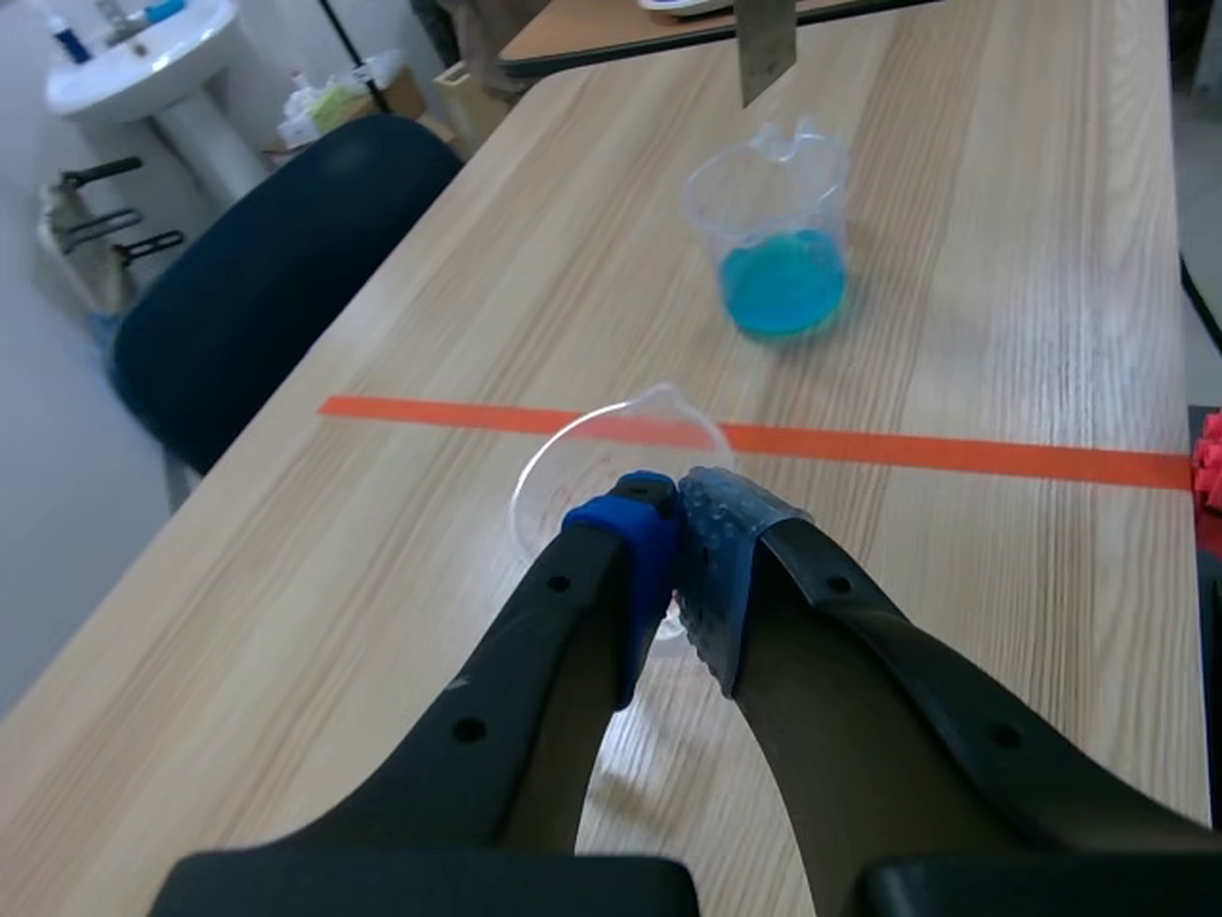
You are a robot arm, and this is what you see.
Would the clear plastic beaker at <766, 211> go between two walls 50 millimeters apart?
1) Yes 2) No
2) No
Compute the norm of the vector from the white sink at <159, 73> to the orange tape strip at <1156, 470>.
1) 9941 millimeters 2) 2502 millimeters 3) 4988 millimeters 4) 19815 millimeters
2) 2502 millimeters
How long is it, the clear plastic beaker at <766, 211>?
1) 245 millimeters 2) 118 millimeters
2) 118 millimeters
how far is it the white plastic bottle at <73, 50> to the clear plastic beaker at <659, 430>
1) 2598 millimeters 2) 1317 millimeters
1) 2598 millimeters
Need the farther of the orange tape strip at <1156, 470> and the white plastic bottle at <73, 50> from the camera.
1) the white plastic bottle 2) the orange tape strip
1) the white plastic bottle
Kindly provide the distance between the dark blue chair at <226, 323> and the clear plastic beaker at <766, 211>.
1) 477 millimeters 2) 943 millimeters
1) 477 millimeters
